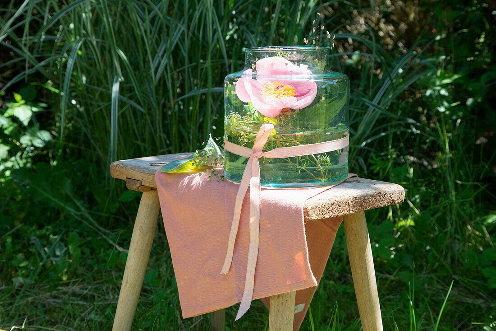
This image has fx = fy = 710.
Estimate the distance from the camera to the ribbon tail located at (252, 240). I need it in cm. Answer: 109.1cm
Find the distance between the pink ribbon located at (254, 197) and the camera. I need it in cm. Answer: 108.7cm
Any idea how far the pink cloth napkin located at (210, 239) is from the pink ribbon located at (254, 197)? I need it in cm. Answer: 13.5cm
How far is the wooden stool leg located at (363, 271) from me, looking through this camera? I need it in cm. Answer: 121.7cm
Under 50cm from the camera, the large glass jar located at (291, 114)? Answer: no
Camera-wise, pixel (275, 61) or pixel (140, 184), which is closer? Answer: pixel (275, 61)
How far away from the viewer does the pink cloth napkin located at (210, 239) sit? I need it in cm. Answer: 117.4cm
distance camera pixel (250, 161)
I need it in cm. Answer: 111.9cm
